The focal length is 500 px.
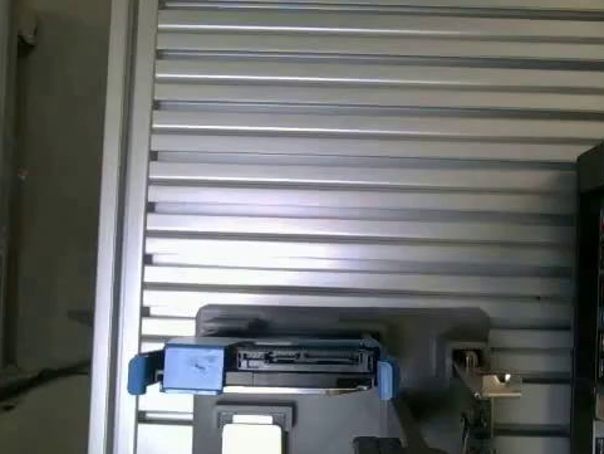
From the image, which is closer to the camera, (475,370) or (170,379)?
(170,379)

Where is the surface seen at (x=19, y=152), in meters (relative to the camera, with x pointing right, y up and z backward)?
(-0.655, 0.170, -1.206)

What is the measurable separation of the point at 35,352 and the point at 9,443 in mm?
230

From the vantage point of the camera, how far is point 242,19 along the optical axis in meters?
0.400

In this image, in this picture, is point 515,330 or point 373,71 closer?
point 515,330

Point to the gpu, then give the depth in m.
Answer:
[486,384], 0.233 m

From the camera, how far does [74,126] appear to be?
1.284m

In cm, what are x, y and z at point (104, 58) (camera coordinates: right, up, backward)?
(-49.1, 41.9, -130.2)

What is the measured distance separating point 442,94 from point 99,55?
3.790 feet

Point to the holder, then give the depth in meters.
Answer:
[313,323], 0.364 meters

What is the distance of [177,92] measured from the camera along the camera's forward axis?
399 millimetres

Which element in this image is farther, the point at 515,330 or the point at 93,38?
the point at 93,38

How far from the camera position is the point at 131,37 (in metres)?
0.409

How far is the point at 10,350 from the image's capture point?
121.2 centimetres

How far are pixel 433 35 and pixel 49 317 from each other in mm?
1167

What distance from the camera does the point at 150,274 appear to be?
38.6 centimetres

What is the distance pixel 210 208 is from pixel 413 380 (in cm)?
20.1

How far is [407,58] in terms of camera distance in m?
0.384

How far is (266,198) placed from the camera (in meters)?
0.382
